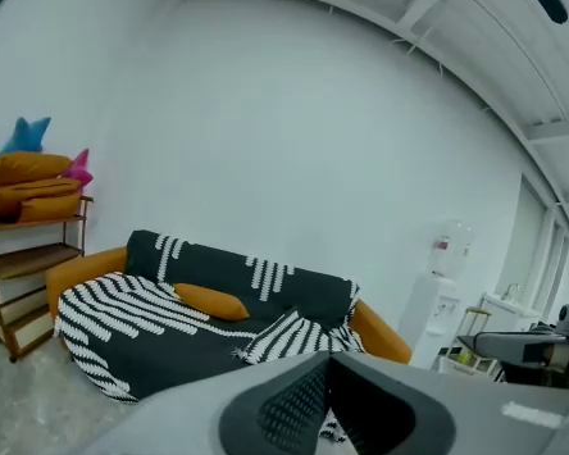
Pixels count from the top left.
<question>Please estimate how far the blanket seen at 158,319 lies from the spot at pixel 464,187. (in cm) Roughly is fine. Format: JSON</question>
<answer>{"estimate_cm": 234}</answer>
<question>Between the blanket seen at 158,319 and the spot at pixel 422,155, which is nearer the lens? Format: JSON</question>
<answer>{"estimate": "blanket seen at 158,319"}</answer>
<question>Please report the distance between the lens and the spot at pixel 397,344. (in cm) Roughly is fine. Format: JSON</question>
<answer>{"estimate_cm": 69}</answer>
